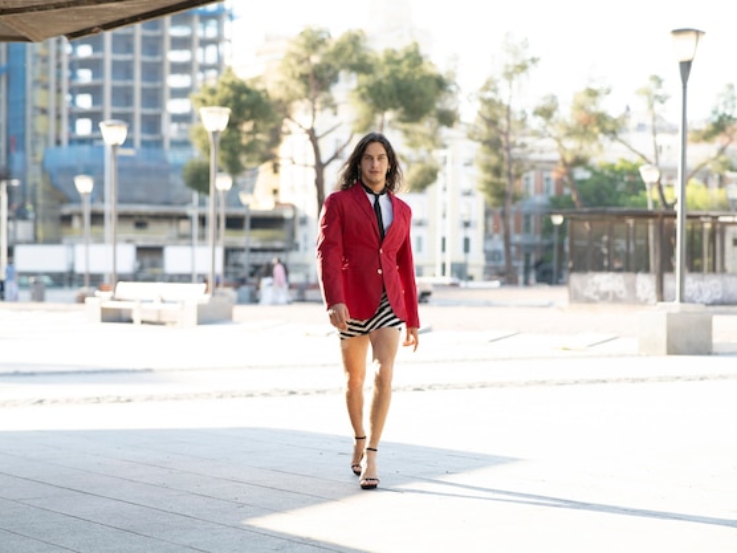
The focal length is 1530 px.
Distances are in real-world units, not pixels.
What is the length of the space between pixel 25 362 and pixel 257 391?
530cm

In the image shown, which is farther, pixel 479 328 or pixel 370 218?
pixel 479 328

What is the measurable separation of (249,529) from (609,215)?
32.4 metres

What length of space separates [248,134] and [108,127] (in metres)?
21.3

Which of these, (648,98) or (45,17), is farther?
(648,98)

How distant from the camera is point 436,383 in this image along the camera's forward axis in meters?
14.1

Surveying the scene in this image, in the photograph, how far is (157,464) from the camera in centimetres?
824

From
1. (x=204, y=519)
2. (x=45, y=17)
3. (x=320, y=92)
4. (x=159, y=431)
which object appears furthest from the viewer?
(x=320, y=92)

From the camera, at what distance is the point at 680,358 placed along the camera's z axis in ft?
60.3

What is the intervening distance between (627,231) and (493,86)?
3503 cm

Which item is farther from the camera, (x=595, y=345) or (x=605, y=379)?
(x=595, y=345)

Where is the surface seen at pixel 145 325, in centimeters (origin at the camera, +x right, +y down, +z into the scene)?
(-432, 95, 2966)

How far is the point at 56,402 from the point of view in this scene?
12.3 metres

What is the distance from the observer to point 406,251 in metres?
7.62

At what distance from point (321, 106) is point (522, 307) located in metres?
13.3

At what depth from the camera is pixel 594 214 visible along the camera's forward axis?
3762cm

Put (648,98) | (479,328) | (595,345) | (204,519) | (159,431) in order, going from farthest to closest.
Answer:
(648,98) > (479,328) > (595,345) > (159,431) > (204,519)

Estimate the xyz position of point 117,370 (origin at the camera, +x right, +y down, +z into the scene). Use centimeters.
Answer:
(-266, 100, 1624)

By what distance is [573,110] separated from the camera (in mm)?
70171

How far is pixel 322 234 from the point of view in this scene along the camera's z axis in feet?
24.5

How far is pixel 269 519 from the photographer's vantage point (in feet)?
20.8

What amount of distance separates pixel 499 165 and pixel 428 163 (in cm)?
1553

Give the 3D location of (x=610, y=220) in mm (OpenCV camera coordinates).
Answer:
(6093, -1402, 38583)
